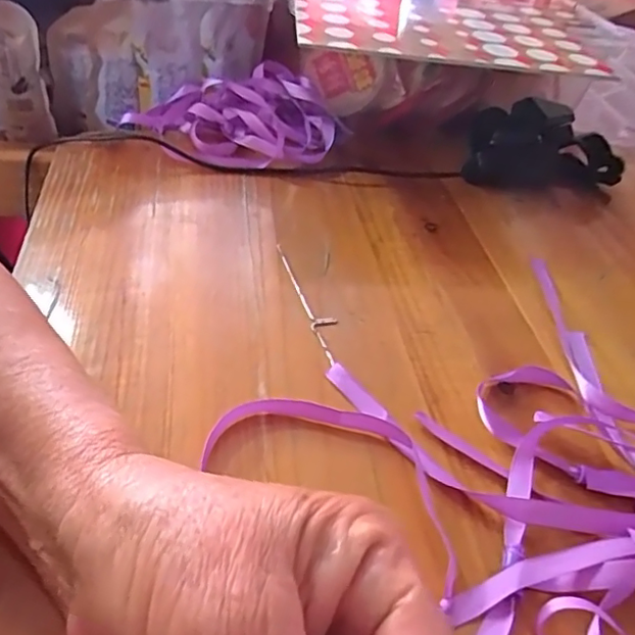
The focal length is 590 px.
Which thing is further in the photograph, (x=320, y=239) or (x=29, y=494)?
(x=320, y=239)

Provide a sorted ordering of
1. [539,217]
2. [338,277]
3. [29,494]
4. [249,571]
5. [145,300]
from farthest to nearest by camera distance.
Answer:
[539,217]
[338,277]
[145,300]
[29,494]
[249,571]

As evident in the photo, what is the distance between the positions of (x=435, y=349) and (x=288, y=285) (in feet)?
0.316

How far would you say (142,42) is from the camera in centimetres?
49.1

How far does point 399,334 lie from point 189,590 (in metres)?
0.232

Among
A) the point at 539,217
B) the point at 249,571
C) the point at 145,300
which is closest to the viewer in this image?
the point at 249,571

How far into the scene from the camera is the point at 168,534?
0.134 meters

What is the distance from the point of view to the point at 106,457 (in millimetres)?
165

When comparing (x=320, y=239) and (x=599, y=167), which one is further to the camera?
(x=599, y=167)

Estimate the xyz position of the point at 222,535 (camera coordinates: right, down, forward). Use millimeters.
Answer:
(-21, 48, 132)

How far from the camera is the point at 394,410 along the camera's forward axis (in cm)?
29.5

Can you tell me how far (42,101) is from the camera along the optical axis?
51.8 centimetres

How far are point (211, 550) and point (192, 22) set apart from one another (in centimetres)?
48.7

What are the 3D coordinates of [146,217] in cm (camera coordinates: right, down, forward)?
(-11.6, -6.8, 40.0)

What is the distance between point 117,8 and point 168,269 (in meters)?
0.264

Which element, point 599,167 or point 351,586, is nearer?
point 351,586

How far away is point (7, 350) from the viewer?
21.6 centimetres

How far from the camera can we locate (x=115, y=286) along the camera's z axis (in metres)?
0.343

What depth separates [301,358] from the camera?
1.032ft

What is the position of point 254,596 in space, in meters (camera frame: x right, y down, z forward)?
(-0.013, 0.058, 0.122)

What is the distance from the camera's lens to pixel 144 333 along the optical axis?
316 millimetres

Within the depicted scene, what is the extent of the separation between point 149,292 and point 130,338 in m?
0.037

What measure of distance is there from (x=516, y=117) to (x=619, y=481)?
350mm
